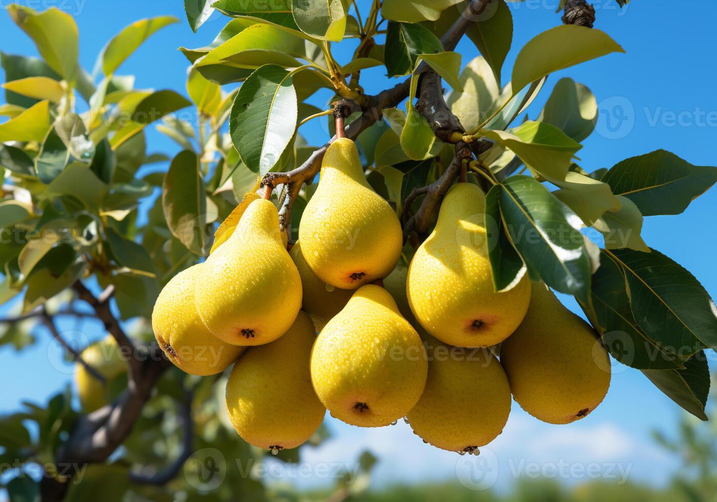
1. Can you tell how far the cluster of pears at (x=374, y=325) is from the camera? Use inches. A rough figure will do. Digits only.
21
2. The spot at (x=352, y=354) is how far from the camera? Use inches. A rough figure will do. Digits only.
21
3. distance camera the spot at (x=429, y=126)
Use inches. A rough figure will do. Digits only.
25
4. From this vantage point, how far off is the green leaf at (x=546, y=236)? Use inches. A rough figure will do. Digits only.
21
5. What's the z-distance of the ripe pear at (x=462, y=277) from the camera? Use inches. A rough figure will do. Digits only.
21
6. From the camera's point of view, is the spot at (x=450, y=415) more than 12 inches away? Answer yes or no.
yes
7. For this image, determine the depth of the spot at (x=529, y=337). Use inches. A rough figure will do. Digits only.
23
